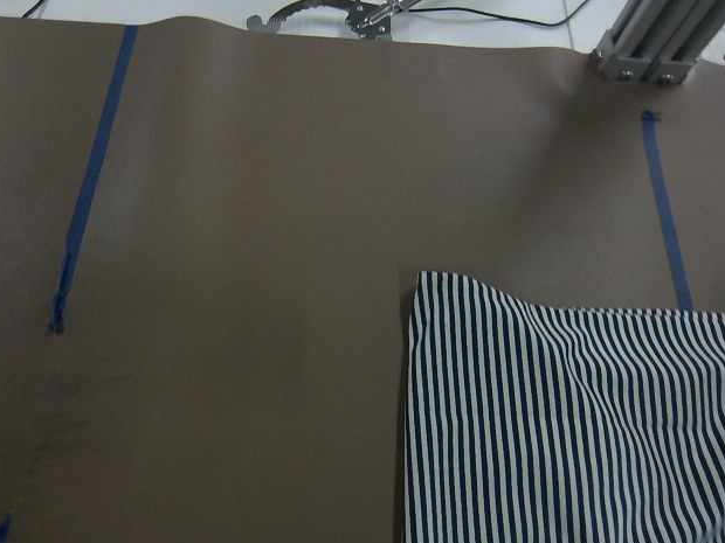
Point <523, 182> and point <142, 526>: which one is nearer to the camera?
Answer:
point <142, 526>
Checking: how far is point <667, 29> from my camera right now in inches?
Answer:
15.2
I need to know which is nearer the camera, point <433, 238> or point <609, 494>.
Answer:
point <609, 494>
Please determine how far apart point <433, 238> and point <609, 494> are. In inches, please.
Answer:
7.2
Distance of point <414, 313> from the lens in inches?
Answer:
13.4
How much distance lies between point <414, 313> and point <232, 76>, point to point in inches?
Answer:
9.0
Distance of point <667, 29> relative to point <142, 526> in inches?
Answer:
18.3
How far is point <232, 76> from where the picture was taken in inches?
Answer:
16.2
